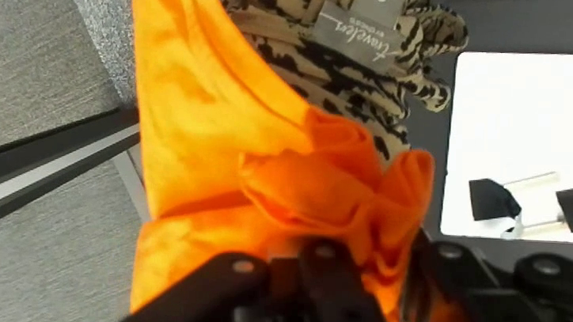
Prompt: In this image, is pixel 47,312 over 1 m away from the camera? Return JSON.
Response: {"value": true}

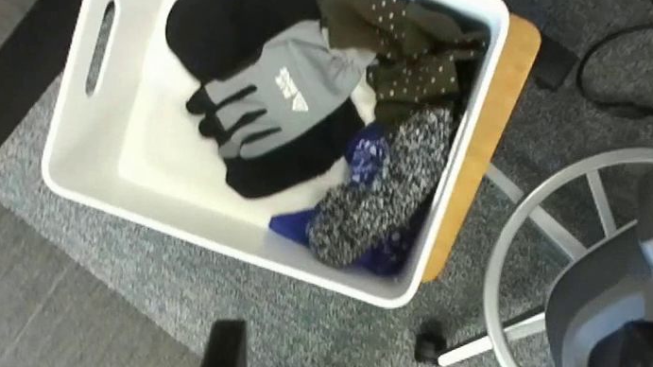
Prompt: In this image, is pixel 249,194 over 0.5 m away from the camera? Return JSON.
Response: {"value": true}

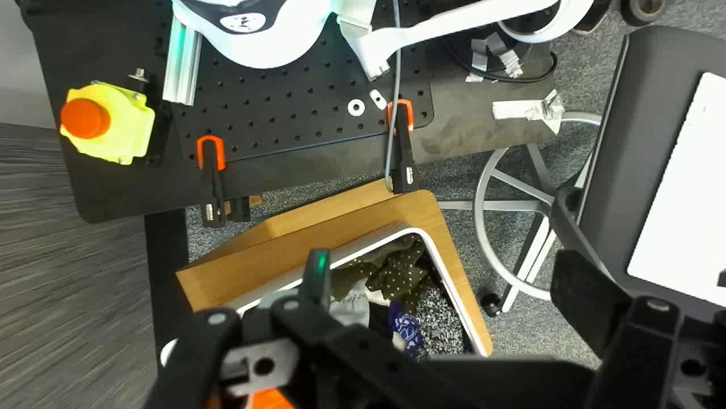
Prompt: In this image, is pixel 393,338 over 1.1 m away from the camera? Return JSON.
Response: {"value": false}

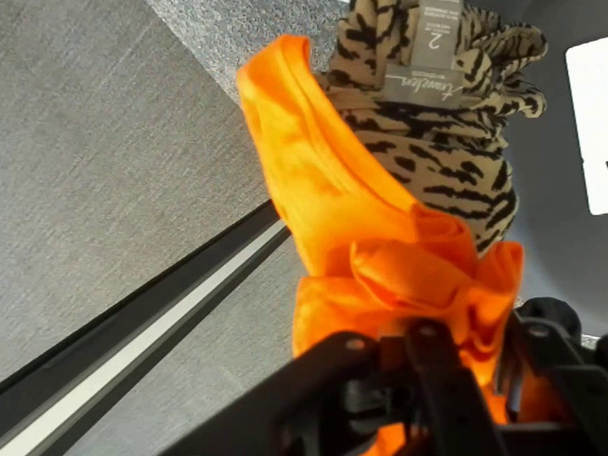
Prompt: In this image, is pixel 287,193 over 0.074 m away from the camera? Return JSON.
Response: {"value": true}

